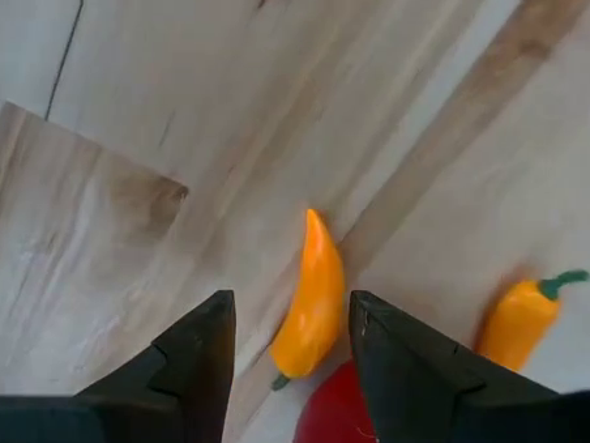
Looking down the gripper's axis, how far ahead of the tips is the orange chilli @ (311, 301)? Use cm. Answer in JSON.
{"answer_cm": 1.0}

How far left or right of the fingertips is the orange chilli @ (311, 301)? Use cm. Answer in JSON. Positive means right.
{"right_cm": 0.5}

